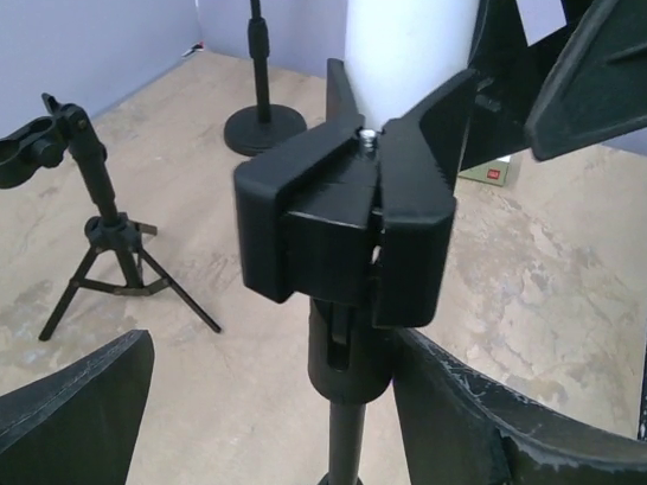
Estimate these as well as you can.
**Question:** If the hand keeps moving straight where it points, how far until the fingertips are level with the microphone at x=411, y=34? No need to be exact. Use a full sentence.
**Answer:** Ignoring sideways offset, the microphone at x=411, y=34 is ahead of the fingertips along the approach axis by 4 centimeters.

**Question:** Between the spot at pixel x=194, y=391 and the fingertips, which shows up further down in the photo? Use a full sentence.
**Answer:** The spot at pixel x=194, y=391 is further down in the photo.

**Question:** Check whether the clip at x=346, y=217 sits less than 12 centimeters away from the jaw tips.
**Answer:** Yes

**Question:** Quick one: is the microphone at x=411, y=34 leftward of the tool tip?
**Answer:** No

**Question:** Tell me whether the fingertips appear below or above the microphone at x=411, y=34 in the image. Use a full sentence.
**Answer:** In the image, the fingertips are below the microphone at x=411, y=34.

